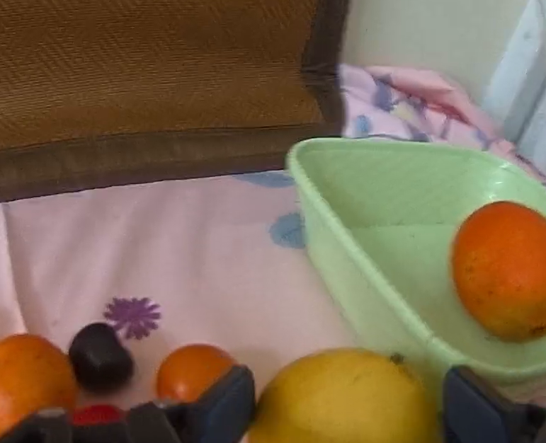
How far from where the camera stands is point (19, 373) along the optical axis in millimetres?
145

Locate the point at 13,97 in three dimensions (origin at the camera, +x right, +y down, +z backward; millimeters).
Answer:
(-175, -83, -314)

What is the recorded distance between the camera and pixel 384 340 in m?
0.203

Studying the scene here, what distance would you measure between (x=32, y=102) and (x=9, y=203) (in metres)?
0.085

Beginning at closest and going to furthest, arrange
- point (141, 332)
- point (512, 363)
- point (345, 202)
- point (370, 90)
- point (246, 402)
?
point (246, 402), point (141, 332), point (512, 363), point (345, 202), point (370, 90)

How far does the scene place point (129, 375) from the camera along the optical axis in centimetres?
18.5

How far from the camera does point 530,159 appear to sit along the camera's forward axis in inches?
21.32

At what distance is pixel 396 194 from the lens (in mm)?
309

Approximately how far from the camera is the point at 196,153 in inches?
13.31

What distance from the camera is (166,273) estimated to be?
0.245m

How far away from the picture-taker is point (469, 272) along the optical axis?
0.779 ft

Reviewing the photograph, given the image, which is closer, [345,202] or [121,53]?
[345,202]

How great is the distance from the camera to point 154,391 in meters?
0.189

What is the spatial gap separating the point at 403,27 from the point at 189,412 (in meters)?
0.443

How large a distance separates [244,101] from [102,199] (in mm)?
146

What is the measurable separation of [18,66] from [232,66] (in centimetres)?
15.7

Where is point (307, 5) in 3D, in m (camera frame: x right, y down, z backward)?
(0.022, -0.165, -0.379)

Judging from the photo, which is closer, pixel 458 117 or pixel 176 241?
pixel 176 241

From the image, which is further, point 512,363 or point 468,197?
point 468,197

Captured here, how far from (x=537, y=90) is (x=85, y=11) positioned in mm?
479

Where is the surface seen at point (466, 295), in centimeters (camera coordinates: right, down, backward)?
(9.3, 3.5, -24.0)

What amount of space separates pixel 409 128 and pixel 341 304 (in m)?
0.233

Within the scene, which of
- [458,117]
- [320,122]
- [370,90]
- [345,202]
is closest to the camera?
[345,202]
